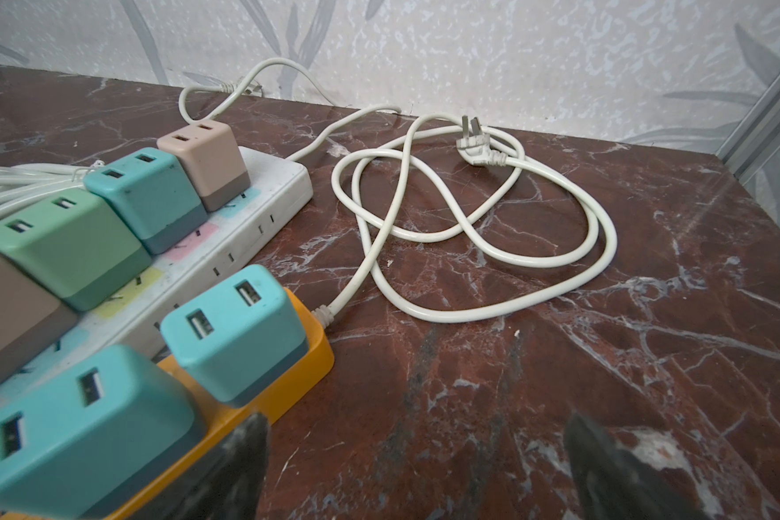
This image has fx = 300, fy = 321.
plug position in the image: x=478, y=147
